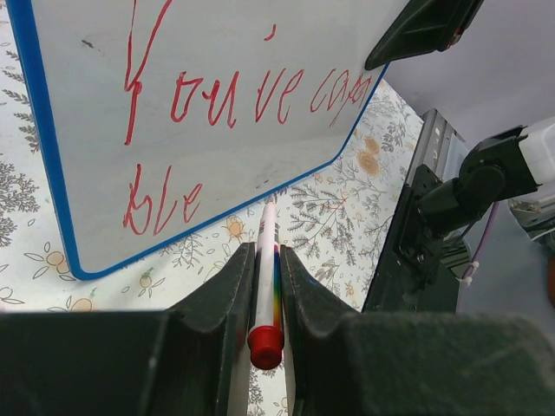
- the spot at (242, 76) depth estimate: 19.3 centimeters
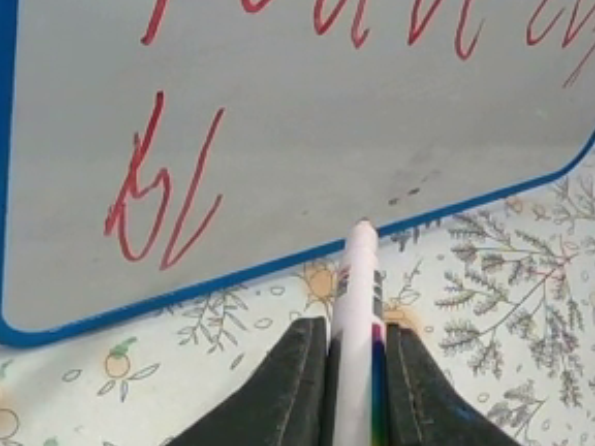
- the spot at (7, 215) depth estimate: 20.4 centimeters
